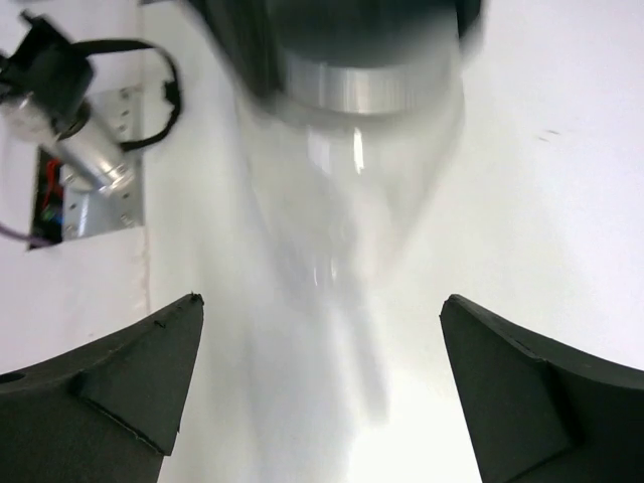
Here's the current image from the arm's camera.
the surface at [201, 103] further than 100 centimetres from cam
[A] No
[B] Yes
[A]
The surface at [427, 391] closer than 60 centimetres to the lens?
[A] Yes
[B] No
[A]
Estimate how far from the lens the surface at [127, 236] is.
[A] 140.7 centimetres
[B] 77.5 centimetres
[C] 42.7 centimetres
[C]
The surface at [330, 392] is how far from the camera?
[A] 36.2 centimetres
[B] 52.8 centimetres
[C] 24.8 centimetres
[A]
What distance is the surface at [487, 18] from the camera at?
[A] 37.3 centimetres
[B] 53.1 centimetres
[B]
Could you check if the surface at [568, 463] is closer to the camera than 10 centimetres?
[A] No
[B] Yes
[B]
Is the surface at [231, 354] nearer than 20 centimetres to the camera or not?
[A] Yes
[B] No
[B]
